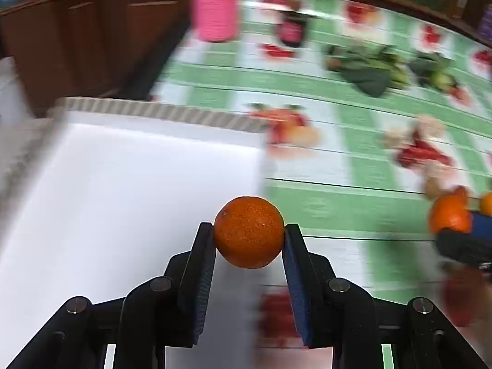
depth of the brown round fruit seen at (249, 227): 11.0 centimetres
width (the brown round fruit seen at (249, 227)): 2.9 centimetres
